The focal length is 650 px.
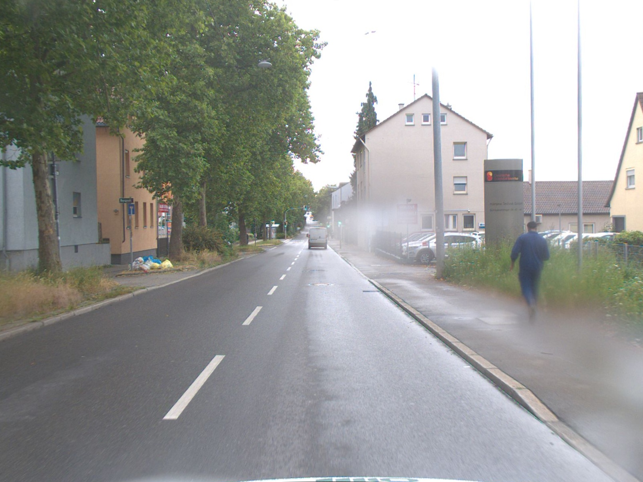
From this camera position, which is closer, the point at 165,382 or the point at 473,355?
the point at 165,382

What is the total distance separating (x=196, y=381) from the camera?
276 inches

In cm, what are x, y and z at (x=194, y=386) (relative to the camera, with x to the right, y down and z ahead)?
(-130, 141, 665)

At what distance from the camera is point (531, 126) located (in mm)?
17183

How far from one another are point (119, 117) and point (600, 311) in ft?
46.9

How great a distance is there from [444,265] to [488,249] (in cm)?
240

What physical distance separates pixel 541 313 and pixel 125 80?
36.2 ft

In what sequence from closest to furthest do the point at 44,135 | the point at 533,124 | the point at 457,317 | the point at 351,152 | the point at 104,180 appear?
the point at 457,317 → the point at 44,135 → the point at 533,124 → the point at 104,180 → the point at 351,152

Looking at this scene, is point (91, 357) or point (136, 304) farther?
point (136, 304)

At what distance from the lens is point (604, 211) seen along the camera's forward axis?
57.1 m

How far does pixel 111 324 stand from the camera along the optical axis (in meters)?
11.4

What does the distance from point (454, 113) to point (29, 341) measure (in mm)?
49621

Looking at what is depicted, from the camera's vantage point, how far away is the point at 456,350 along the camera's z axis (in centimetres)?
901

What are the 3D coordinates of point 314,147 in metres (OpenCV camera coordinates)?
(-0.66, -8.17, 59.43)

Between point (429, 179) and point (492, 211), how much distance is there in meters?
33.7

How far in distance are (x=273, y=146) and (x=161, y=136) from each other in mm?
33619

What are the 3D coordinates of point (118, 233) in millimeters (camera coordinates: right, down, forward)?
(-12039, -418, 38775)

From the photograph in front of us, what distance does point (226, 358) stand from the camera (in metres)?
8.37

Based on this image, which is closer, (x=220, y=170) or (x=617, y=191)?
(x=220, y=170)

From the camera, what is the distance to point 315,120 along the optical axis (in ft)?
200

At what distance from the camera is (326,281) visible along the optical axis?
22.8 m

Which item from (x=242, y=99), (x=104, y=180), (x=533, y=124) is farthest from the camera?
(x=104, y=180)

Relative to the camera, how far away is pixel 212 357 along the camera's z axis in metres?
8.46
